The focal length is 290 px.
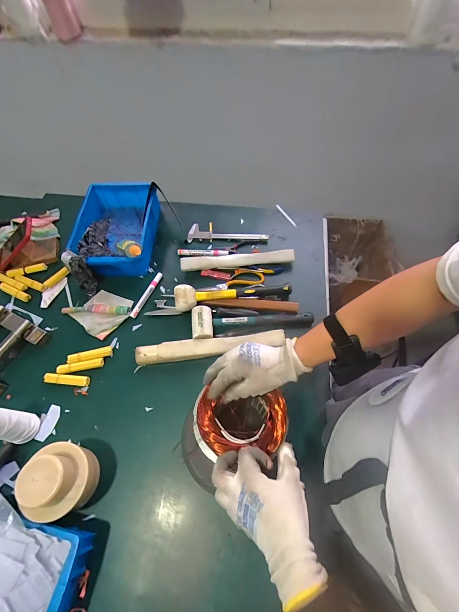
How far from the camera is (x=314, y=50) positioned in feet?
2.99

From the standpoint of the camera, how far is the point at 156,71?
100.9 centimetres

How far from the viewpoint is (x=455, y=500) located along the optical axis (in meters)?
0.20

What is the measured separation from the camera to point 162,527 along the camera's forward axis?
0.51m

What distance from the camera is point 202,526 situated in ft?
1.69

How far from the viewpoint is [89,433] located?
596 millimetres

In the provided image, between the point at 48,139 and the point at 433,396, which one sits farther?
the point at 48,139

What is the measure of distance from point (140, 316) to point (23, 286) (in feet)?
1.14

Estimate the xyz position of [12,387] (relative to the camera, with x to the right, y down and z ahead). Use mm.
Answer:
(-489, 184, 650)

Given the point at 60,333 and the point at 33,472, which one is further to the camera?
the point at 60,333

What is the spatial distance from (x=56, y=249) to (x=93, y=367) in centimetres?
41.2

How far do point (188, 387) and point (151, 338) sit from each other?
0.16 m

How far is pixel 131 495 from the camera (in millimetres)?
536

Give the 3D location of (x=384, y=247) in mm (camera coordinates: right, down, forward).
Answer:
(766, -289, 1422)

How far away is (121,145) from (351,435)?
163.1 cm

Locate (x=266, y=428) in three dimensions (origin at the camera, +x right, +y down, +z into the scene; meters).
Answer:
(0.056, 0.188, 0.441)

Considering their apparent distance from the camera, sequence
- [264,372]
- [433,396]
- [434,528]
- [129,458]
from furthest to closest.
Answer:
[129,458], [264,372], [433,396], [434,528]

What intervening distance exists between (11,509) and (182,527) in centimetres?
27.5

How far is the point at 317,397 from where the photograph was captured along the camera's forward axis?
0.59 m

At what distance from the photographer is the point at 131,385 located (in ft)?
2.10

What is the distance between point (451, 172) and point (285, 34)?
0.95 meters

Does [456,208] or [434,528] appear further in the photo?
[456,208]

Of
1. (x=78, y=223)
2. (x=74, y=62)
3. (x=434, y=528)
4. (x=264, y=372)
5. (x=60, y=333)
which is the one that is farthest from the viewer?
(x=74, y=62)
